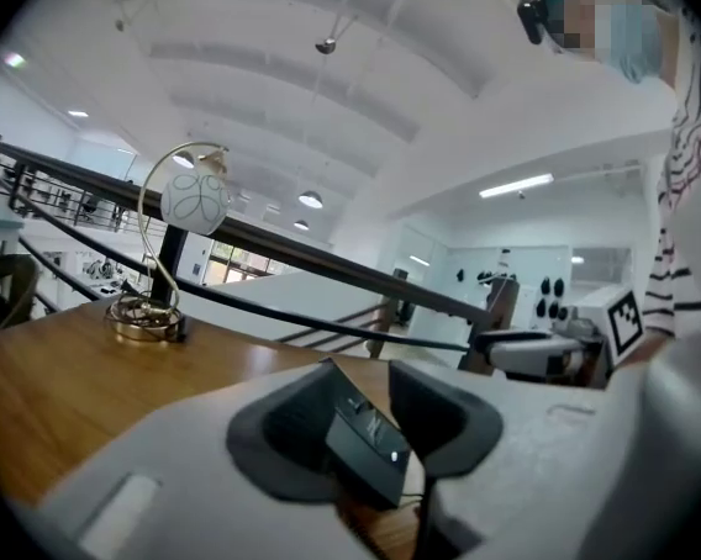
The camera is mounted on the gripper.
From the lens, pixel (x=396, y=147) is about 132.7in away.
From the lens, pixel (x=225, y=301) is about 20.8in away.
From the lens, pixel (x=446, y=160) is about 79.8in away.
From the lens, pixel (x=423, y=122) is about 102.5in away.
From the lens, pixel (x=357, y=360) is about 21.6in away.
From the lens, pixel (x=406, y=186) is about 111.4in away.
